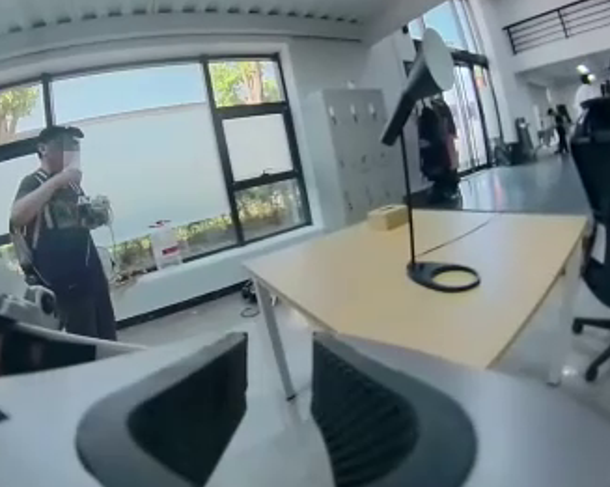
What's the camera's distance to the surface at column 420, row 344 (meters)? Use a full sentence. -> Measured from the camera, the surface at column 420, row 344 is 0.508m away.
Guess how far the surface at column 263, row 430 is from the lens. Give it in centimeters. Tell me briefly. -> The surface at column 263, row 430 sits 122.3cm from the camera.
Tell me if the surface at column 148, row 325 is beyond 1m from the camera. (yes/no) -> Yes
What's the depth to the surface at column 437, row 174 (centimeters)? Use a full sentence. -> From the viewpoint of this photo, the surface at column 437, row 174 is 337.2cm away.
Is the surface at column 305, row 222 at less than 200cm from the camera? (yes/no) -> No
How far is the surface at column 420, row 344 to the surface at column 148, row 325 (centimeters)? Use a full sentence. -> The Euclidean distance from the surface at column 420, row 344 to the surface at column 148, row 325 measures 255.6cm.
